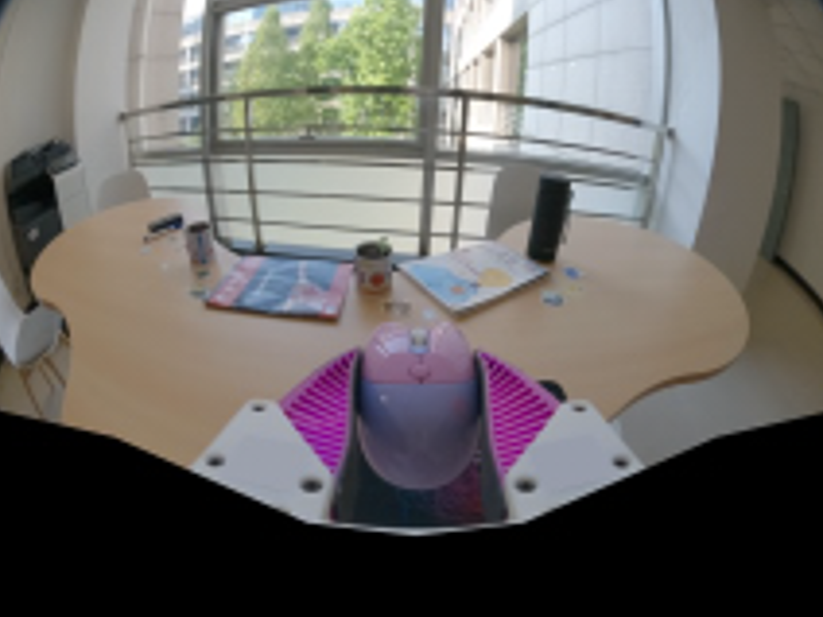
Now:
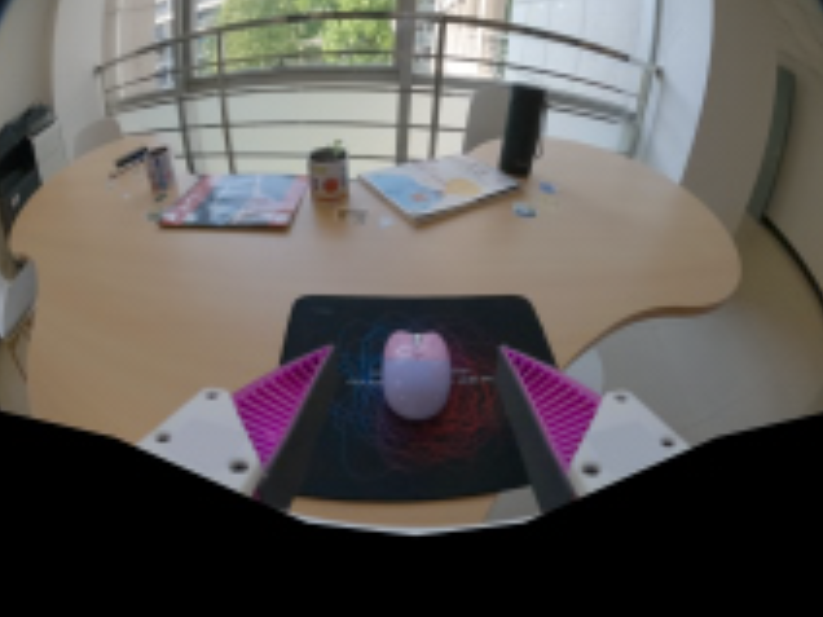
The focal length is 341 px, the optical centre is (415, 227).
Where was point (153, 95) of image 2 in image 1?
[178, 152]
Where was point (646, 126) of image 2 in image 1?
[660, 189]
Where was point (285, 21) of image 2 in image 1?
[311, 91]
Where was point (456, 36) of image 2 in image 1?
[478, 113]
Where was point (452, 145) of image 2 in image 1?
[475, 222]
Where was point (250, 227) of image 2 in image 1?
[300, 316]
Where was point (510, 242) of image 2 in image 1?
[541, 331]
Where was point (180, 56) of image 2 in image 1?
[207, 117]
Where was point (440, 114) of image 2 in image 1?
[463, 191]
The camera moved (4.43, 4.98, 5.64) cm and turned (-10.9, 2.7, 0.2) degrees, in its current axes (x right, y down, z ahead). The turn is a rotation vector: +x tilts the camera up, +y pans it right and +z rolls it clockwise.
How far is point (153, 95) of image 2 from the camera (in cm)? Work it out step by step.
Same point in image 1: (178, 152)
Lens distortion: too large to triangulate
Estimated depth ≈ 174.9 cm
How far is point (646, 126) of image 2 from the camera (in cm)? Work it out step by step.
Same point in image 1: (660, 189)
Lens distortion: too large to triangulate
Estimated depth ≈ 172.6 cm
